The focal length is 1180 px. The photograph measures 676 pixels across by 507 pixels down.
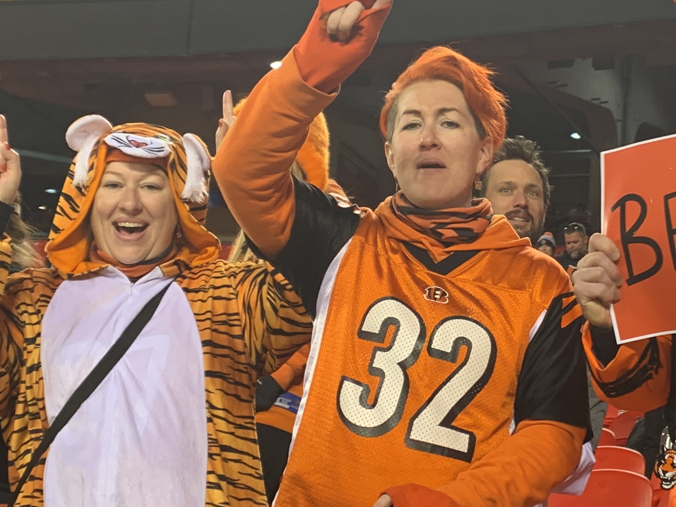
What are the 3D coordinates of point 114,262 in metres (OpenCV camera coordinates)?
(-0.45, 0.02, 2.55)

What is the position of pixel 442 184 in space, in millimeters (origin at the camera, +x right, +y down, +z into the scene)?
(194, -129, 2199)

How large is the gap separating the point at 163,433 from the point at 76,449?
0.53 ft

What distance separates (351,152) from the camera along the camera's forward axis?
52.4 ft

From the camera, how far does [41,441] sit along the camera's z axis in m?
2.45

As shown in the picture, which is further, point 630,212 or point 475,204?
point 475,204

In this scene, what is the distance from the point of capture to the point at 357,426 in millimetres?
2038

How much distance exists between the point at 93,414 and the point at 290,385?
0.48 metres

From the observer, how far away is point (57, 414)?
2445 millimetres

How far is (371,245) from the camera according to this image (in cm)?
222

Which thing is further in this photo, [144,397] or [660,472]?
[144,397]

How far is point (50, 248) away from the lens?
255 cm

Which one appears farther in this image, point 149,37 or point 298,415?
point 149,37

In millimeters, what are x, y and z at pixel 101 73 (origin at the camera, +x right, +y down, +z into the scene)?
(-2847, -2222, 15322)

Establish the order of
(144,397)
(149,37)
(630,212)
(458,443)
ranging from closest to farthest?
(630,212) → (458,443) → (144,397) → (149,37)

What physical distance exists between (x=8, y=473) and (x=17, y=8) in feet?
44.1

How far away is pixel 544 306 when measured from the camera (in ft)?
6.82

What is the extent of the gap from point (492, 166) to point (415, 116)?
60 cm

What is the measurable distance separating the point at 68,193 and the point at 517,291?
102cm

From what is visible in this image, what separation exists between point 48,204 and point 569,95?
28.2 ft

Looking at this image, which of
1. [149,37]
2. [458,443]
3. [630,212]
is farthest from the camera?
[149,37]

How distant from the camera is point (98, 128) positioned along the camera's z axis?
2679 mm

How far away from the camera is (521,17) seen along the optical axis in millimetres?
13153
